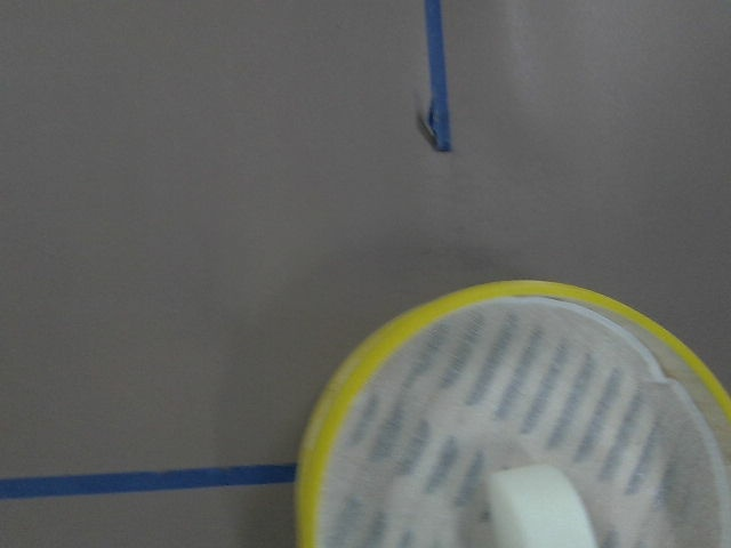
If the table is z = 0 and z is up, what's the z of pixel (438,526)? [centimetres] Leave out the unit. 5.8
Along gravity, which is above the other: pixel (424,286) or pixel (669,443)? pixel (669,443)
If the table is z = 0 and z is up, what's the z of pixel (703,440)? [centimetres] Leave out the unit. 6.2
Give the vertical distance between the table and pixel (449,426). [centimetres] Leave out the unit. 5.9
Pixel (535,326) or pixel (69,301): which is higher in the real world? pixel (535,326)
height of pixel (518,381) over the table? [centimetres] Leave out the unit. 5.7
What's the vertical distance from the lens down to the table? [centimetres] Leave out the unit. 33.9
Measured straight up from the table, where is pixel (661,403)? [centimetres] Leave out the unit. 5.6
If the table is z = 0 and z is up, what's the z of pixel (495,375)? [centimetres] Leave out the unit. 5.8
